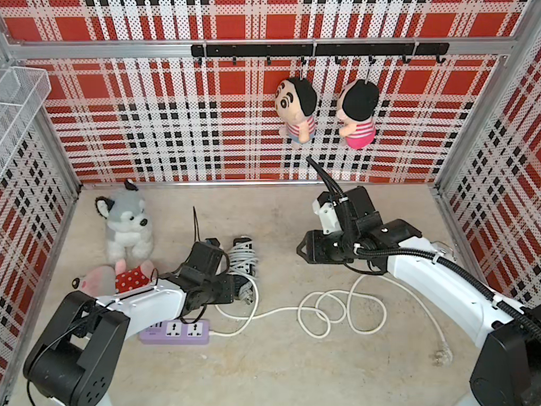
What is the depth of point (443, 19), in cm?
88.0
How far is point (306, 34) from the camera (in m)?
0.912
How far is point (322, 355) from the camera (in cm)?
89.7
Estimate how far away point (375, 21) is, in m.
0.894
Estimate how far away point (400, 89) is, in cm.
103.9
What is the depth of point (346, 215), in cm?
66.8
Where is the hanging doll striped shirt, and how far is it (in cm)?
(295, 98), 92.8 cm
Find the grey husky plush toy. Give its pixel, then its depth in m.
(129, 239), 0.997 m
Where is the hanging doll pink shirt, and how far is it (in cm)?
(355, 119), 98.4 cm
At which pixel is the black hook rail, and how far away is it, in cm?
(372, 50), 89.7 cm
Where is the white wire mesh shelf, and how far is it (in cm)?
(1, 115), 76.2 cm
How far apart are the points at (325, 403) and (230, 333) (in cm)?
25.5
